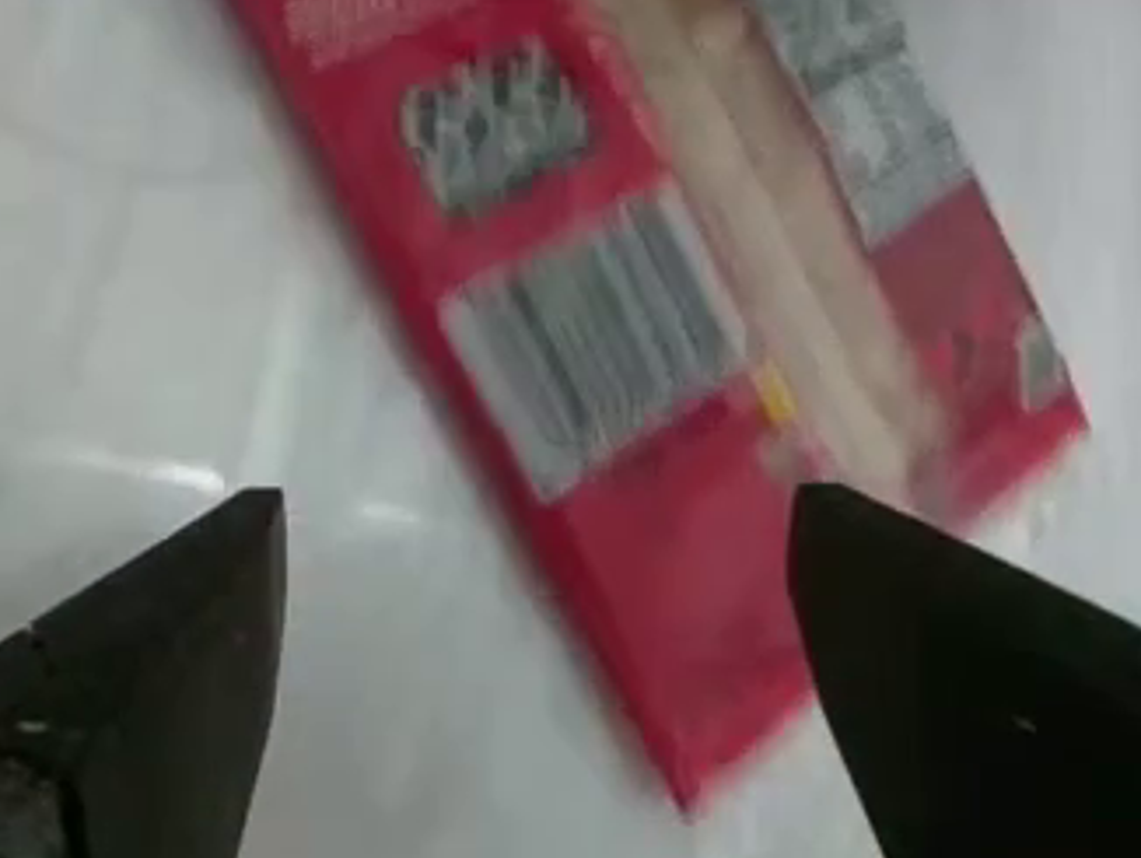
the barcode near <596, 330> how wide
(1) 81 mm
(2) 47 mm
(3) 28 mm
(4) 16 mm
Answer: 3
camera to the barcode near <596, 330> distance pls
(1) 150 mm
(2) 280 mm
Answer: 1
